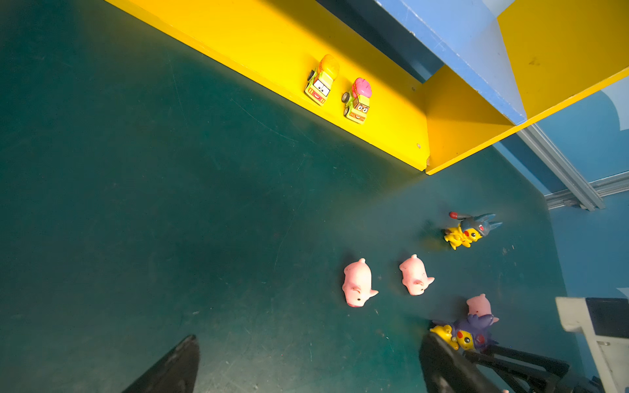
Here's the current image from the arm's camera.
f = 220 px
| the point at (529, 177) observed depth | 628 mm |
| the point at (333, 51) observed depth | 336 mm |
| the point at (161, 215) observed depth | 187 mm |
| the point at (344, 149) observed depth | 310 mm |
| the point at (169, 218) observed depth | 189 mm |
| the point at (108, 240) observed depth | 167 mm |
